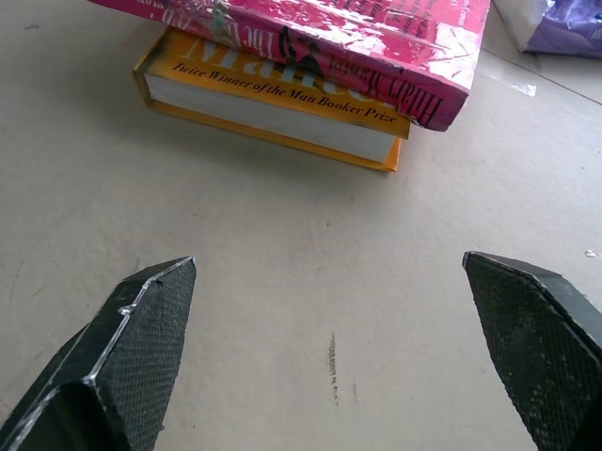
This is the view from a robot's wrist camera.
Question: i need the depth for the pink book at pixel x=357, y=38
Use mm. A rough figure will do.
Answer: 187 mm.

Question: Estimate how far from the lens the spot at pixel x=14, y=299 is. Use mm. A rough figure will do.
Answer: 152 mm.

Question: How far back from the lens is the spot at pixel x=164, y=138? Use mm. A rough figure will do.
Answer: 209 mm.

